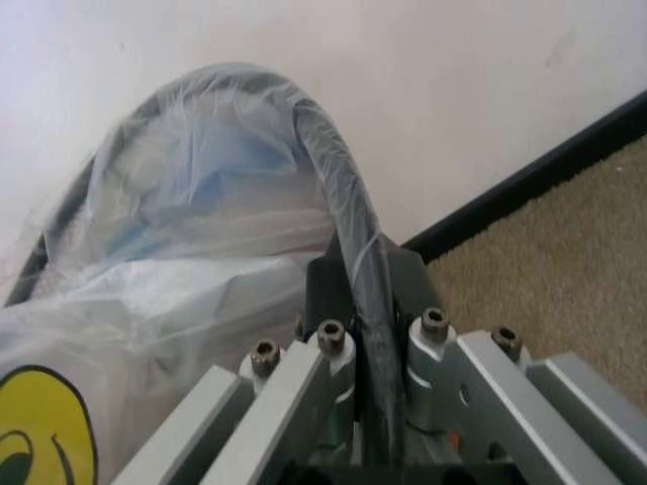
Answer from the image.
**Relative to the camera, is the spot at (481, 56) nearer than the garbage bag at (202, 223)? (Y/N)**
N

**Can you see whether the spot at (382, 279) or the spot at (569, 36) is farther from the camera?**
the spot at (569, 36)

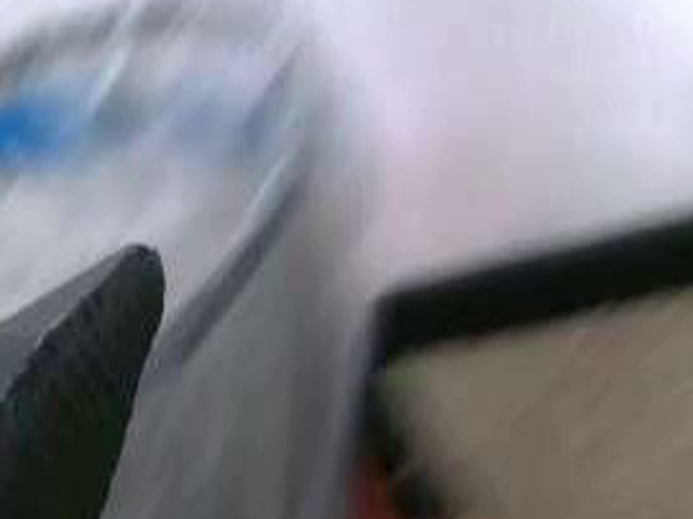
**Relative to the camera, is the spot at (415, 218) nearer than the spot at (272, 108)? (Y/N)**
N

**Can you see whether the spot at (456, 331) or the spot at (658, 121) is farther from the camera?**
the spot at (456, 331)

